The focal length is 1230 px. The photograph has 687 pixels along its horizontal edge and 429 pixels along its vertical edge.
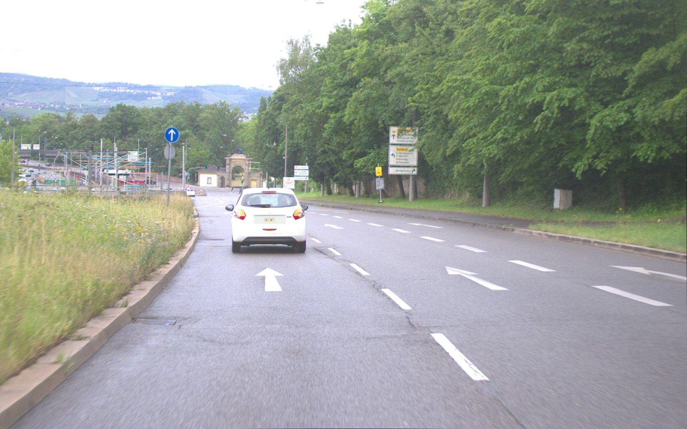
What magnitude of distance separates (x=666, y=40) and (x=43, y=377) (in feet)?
122

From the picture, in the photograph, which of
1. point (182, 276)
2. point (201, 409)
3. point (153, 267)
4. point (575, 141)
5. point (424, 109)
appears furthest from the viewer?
point (424, 109)

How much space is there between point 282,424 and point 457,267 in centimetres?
1541

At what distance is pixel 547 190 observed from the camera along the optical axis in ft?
181

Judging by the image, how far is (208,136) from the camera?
47.1 metres

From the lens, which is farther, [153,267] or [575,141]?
[575,141]

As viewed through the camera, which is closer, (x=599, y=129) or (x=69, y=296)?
(x=69, y=296)

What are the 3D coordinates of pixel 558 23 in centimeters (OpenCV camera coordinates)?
(858, -733, 4849)

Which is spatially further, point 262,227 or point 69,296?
point 262,227

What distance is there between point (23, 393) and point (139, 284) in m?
7.73

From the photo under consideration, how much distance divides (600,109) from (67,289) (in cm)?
3073

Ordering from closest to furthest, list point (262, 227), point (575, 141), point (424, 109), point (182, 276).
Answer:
point (182, 276)
point (262, 227)
point (575, 141)
point (424, 109)

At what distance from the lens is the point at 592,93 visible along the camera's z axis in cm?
4095

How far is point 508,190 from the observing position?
6280 cm

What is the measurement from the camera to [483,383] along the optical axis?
9.82 metres

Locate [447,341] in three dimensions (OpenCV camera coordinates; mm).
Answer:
(1084, 1324, 12452)

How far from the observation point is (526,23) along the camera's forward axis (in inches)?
1775

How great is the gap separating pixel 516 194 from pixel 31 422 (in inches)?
2198

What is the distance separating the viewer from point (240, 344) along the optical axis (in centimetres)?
1210

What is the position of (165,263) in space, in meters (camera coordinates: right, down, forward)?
(-2.66, 0.80, 18.58)

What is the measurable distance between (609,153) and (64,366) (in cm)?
3311

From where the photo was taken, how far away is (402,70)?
78808 millimetres

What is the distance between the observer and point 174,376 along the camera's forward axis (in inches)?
395
